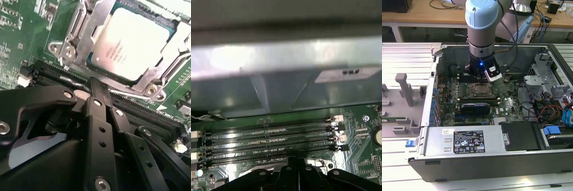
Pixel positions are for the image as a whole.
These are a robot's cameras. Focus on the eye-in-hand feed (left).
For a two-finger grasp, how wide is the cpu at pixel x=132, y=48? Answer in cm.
4.4 centimeters

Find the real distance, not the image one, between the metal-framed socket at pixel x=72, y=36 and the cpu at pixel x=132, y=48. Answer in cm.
4.3 centimeters

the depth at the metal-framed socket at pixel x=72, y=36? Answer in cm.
13.8 centimeters

